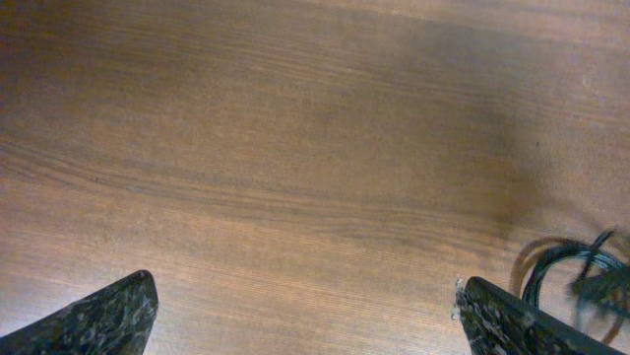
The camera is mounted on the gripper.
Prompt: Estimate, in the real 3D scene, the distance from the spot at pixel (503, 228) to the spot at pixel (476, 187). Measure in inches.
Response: 2.0 in

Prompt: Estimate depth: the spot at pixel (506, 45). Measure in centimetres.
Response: 38.8 cm

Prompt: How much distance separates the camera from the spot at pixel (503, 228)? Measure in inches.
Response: 13.5 in

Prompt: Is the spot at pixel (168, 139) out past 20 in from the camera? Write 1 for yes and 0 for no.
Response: 0

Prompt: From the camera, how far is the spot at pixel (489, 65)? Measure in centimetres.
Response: 38.3 cm

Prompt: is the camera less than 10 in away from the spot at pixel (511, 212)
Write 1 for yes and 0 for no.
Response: 0

